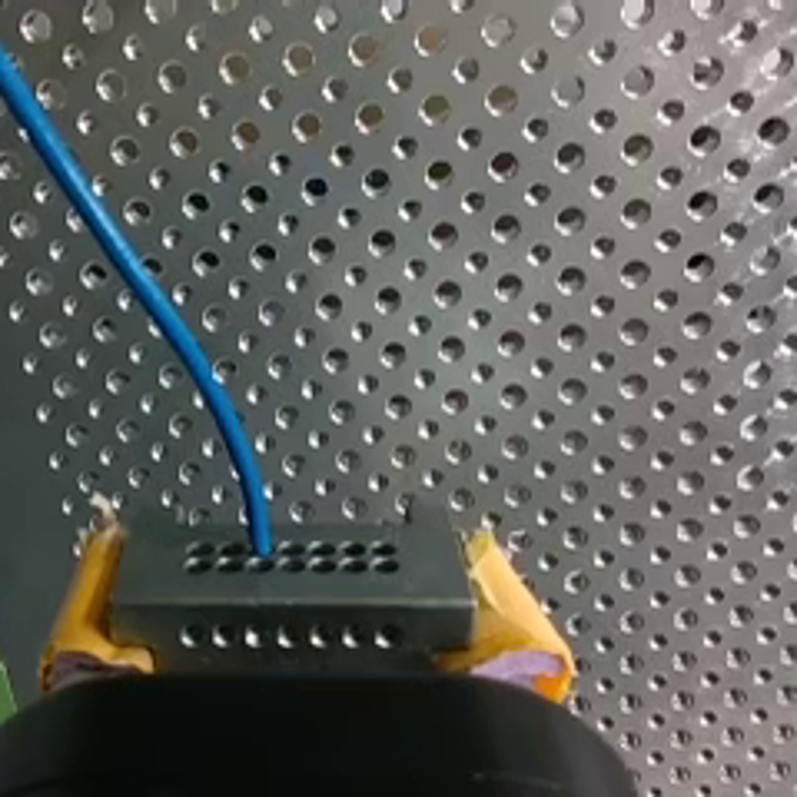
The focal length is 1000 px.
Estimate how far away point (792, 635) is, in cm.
38.5
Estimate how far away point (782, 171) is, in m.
0.311
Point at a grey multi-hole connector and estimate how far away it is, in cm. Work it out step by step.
Location: (356, 602)
Endpoints: (114, 592), (469, 592)
Apparent size = 469 - 114 = 355 px
Actual size: about 4.0 cm
Distance = focal length * actual size / apparent size = 1000 * 4.0 / 355 = 11.3 cm
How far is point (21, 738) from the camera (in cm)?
8.1
